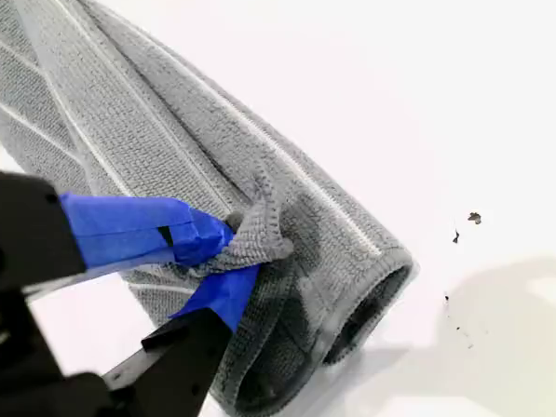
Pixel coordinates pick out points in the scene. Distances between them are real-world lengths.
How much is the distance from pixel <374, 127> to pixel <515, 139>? 0.047 metres
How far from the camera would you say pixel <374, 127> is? 0.156 metres
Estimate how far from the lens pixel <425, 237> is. 0.148 metres
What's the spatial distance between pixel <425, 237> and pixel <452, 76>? 0.055 metres
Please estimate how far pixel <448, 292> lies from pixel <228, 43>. 0.139 metres
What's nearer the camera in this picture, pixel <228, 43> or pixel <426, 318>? pixel <426, 318>
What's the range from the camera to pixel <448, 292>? 0.145 metres
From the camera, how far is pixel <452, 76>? 0.139 metres
